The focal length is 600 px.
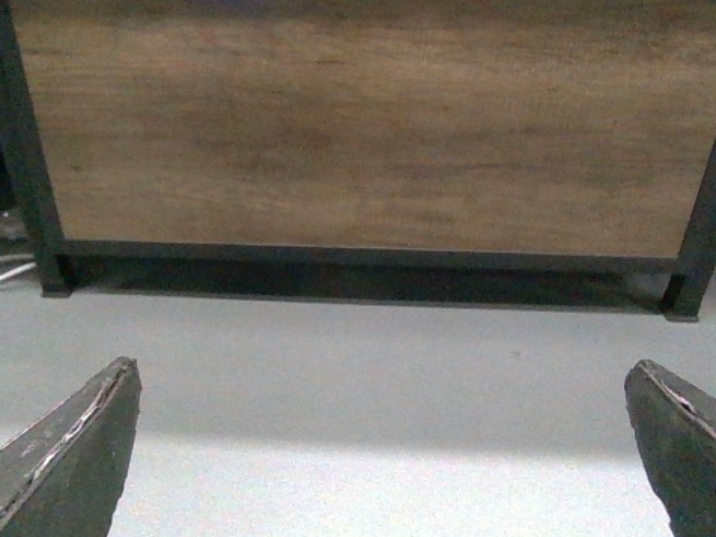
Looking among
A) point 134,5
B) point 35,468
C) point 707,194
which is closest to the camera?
point 35,468

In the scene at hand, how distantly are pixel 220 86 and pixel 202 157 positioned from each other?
109 mm

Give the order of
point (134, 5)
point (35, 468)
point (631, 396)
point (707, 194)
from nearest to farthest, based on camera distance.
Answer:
1. point (35, 468)
2. point (631, 396)
3. point (134, 5)
4. point (707, 194)

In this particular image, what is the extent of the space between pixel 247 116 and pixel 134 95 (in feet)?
0.51

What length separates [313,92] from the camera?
78.1 cm

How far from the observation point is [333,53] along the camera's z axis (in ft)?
2.47

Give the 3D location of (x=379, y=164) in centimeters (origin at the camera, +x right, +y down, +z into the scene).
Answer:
(3.0, -14.5, 83.7)

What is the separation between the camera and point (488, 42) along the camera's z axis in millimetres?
743

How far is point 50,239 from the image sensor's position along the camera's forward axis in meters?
0.93

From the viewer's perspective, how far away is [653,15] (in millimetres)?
728

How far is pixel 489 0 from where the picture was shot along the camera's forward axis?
2.354 ft

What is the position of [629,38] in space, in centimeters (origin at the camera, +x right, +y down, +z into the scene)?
(33.4, -28.4, 74.1)

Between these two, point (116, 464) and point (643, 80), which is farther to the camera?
point (643, 80)

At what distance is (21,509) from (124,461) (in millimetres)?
26

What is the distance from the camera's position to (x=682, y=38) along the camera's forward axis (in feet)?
2.43

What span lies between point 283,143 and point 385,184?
15.5 centimetres

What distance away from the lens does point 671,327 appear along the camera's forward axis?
0.94m

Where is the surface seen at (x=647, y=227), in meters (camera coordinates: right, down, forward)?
(0.418, -0.059, 0.882)

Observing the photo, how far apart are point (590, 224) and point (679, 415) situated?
850mm

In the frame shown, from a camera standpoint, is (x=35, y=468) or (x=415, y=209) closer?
(x=35, y=468)

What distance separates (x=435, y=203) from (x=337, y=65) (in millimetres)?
242

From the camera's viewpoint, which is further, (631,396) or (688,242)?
(688,242)

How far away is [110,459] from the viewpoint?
0.09 m
